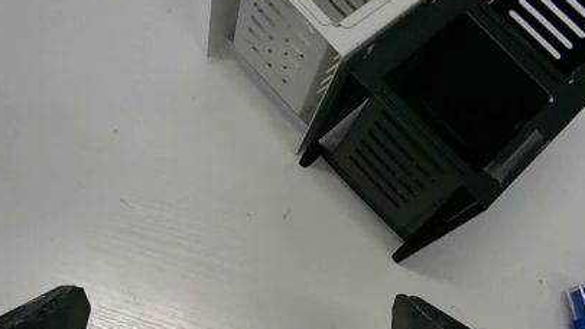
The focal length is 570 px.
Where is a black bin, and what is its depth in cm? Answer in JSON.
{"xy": [462, 91], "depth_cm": 38.0}
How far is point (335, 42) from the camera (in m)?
0.32
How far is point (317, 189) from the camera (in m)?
0.43
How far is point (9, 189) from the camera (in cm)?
39.7
